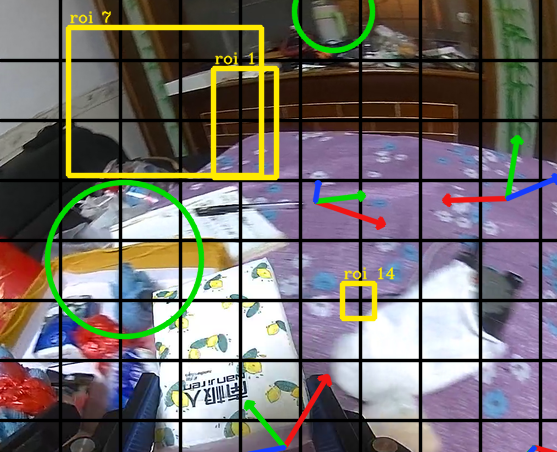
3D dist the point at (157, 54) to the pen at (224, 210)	1.18 meters
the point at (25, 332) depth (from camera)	0.27 meters
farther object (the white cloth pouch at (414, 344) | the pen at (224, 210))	the pen
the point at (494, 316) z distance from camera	0.18 meters
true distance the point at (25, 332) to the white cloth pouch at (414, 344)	0.37 meters
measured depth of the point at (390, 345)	0.20 meters
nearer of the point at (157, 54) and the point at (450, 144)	the point at (450, 144)
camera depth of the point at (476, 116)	0.95 meters
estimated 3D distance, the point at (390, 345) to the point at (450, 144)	0.47 meters
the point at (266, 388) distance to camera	0.10 meters
